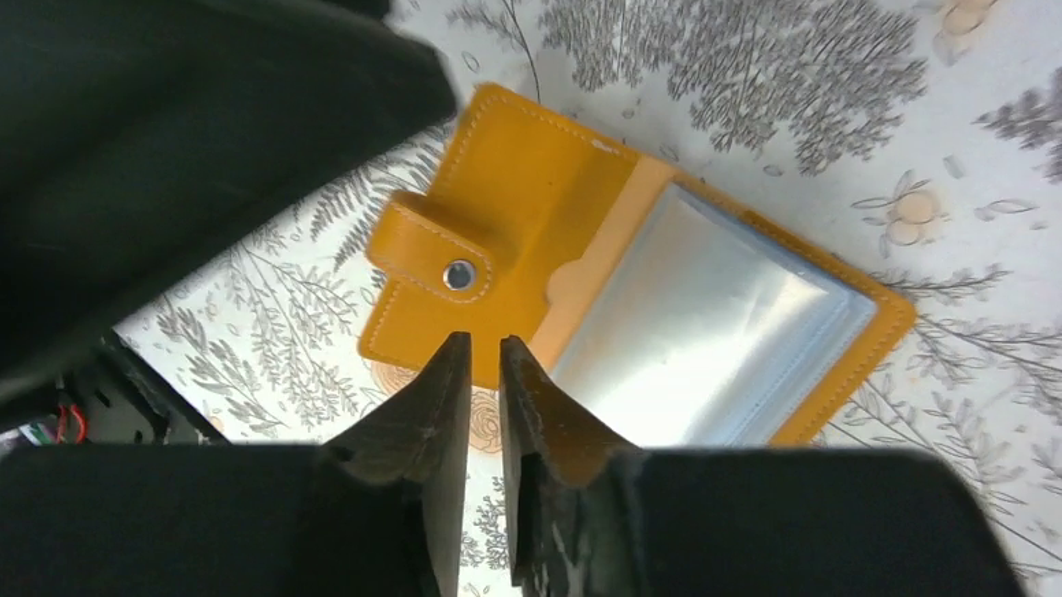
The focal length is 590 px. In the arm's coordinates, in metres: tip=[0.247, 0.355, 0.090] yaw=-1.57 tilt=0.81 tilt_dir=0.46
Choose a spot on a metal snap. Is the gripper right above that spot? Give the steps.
Metal snap: at (459, 275)
Going straight down, the gripper lands at: (569, 296)
Error right in the picture ≈ -0.020 m
Error up in the picture ≈ 0.013 m
Picture right, in the arm's axes = (cos(yaw), sin(yaw)) = (cos(-1.57), sin(-1.57)) = (0.001, -1.000)
Picture up, in the arm's axes = (-sin(yaw), cos(yaw)) = (1.000, 0.001)
Move = error right * picture right + error up * picture up = -0.020 * (0.001, -1.000) + 0.013 * (1.000, 0.001) = (0.013, 0.020) m
Target = tip + move = (0.247, 0.355) + (0.013, 0.020) = (0.260, 0.375) m
Length of the move = sqrt(0.013^2 + 0.020^2) = 0.024 m
Lined up (within 0.02 m)? 0.024 >= 0.02, so no
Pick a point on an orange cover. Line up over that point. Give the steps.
Orange cover: at (531, 210)
Going straight down, the gripper lands at: (569, 296)
Error right in the picture ≈ -0.007 m
Error up in the picture ≈ 0.031 m
Picture right, in the arm's axes = (cos(yaw), sin(yaw)) = (cos(-1.57), sin(-1.57)) = (0.001, -1.000)
Picture up, in the arm's axes = (-sin(yaw), cos(yaw)) = (1.000, 0.001)
Move = error right * picture right + error up * picture up = -0.007 * (0.001, -1.000) + 0.031 * (1.000, 0.001) = (0.031, 0.007) m
Target = tip + move = (0.247, 0.355) + (0.031, 0.007) = (0.278, 0.362) m
Length of the move = sqrt(0.031^2 + 0.007^2) = 0.032 m
Lined up to begin with (within 0.02 m)? 0.032 >= 0.02, so no
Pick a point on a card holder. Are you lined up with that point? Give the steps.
Card holder: at (500, 251)
Going straight down, the gripper lands at: (569, 296)
Error right in the picture ≈ -0.016 m
Error up in the picture ≈ 0.018 m
Picture right, in the arm's axes = (cos(yaw), sin(yaw)) = (cos(-1.57), sin(-1.57)) = (0.001, -1.000)
Picture up, in the arm's axes = (-sin(yaw), cos(yaw)) = (1.000, 0.001)
Move = error right * picture right + error up * picture up = -0.016 * (0.001, -1.000) + 0.018 * (1.000, 0.001) = (0.018, 0.016) m
Target = tip + move = (0.247, 0.355) + (0.018, 0.016) = (0.265, 0.371) m
Length of the move = sqrt(0.018^2 + 0.016^2) = 0.024 m
Lined up (within 0.02 m)? 0.024 >= 0.02, so no
